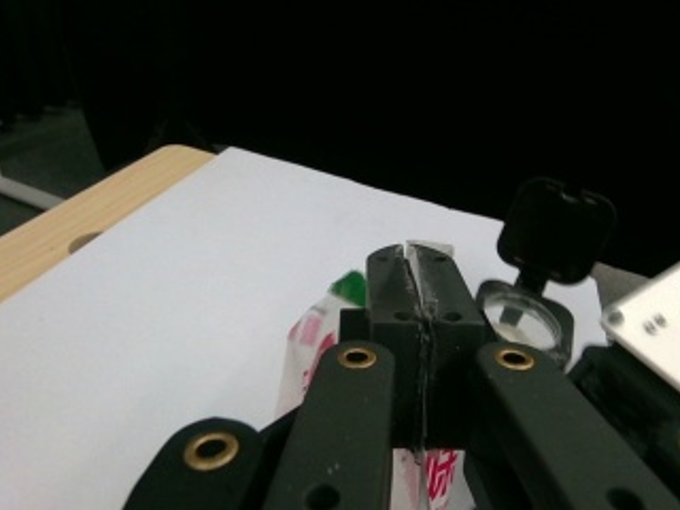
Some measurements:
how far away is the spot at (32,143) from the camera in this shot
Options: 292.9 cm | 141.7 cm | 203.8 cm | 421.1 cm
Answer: 203.8 cm
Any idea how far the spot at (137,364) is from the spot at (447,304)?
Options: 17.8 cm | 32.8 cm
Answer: 32.8 cm
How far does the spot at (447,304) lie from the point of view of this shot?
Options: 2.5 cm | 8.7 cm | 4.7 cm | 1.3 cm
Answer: 8.7 cm
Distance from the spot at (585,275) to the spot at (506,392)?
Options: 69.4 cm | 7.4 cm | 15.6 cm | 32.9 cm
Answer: 32.9 cm
